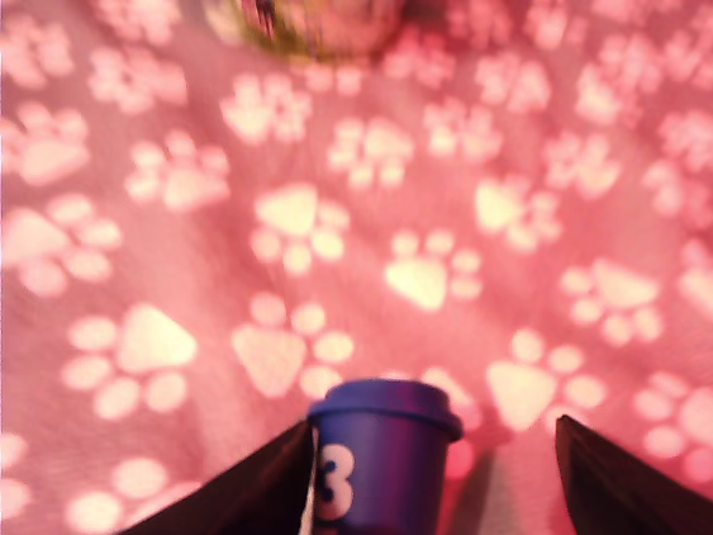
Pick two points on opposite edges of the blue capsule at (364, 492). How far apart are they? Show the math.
Physical size ≈ 2.5 cm
Edge pixels: (313, 492), (441, 494)
Size in the image = √((441 - 313)² + (494 - 492)²) = 128 px
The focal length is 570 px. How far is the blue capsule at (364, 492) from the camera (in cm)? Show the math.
Depth = focal length × physical size / size in the image = 570 × 2.5 / 128 = 11.1 cm
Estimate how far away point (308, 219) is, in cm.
17.5
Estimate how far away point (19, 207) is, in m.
0.160
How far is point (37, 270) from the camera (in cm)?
15.1
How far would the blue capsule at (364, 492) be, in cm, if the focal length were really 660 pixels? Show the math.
Depth = focal length × physical size / size in the image = 660 × 2.5 / 128 = 12.9 cm
